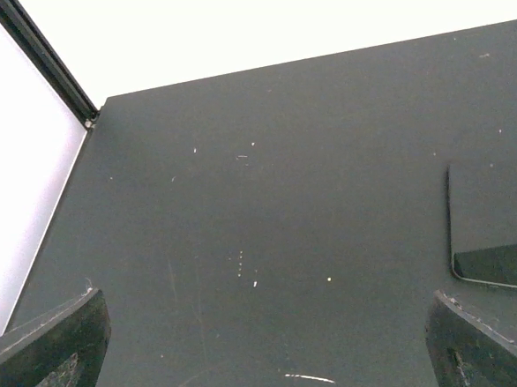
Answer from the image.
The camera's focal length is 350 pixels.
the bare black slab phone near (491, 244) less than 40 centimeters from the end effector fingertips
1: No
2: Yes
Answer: 2
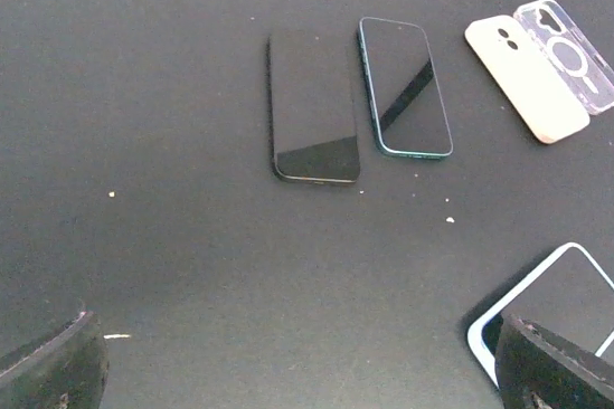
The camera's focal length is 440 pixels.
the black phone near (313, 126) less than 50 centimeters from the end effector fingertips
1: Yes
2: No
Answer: 1
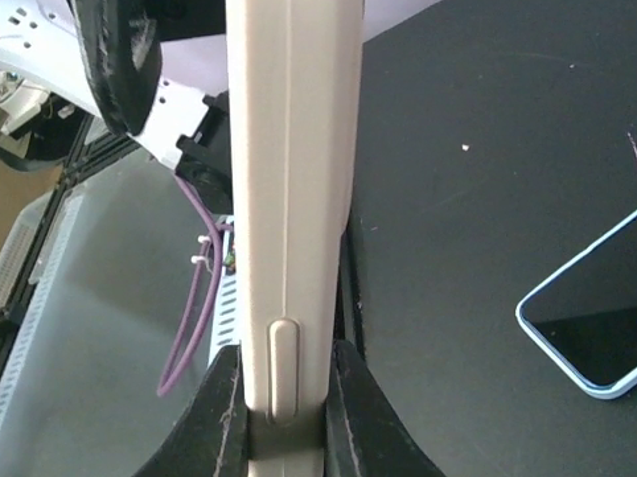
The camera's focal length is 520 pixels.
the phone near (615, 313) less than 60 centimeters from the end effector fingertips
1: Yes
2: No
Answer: 1
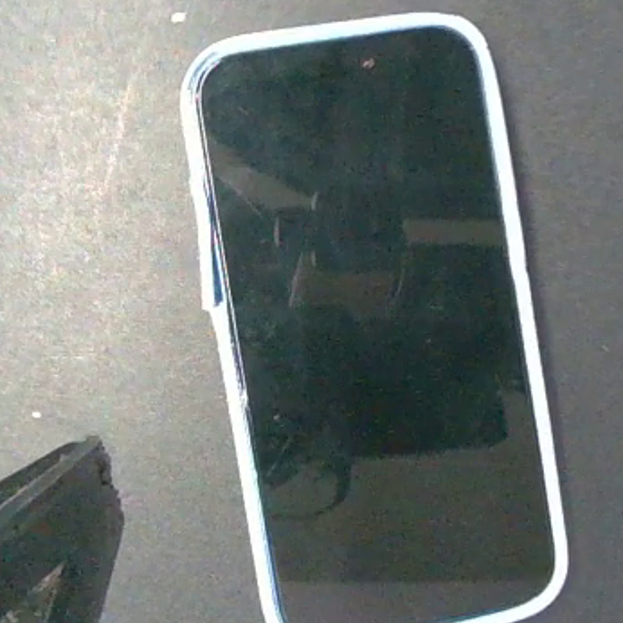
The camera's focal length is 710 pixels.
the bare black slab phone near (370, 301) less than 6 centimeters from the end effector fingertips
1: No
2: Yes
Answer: 1
